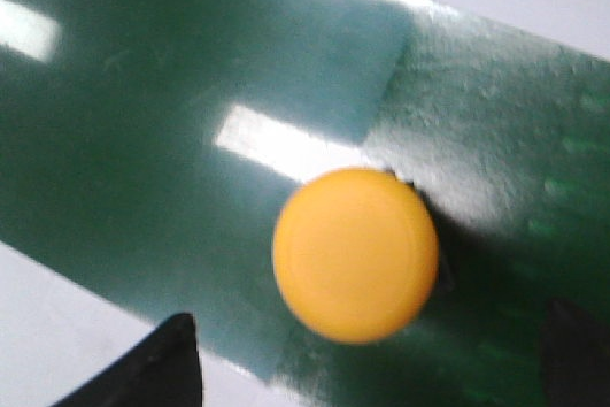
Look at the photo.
Operator: how much do we translate the arm in the plane at right angles to the fingers to target the yellow button
(Unit: cm)
Robot: Left 0.5 centimeters, up 1.5 centimeters
Operator: How far must the end effector move forward until its tips are level with the yellow button in cm?
Robot: 1.7 centimeters
